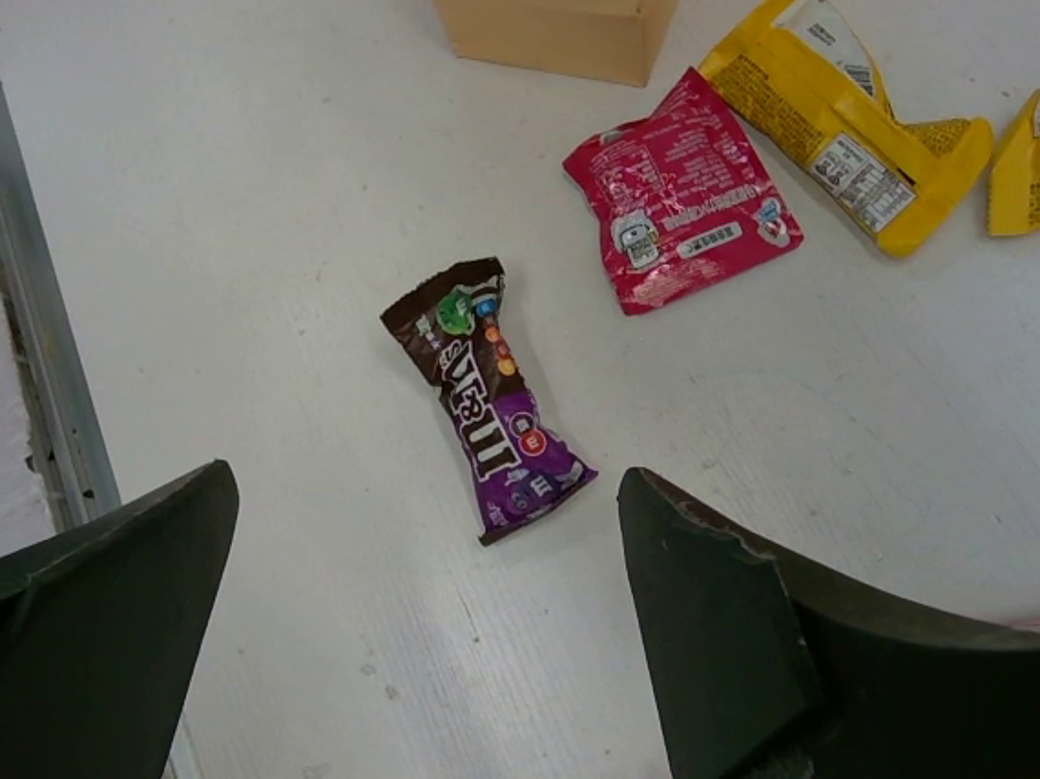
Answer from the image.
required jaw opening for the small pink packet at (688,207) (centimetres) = 7.9
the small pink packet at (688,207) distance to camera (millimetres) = 338
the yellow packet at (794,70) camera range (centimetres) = 32.3
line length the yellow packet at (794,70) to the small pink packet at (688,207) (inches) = 3.0
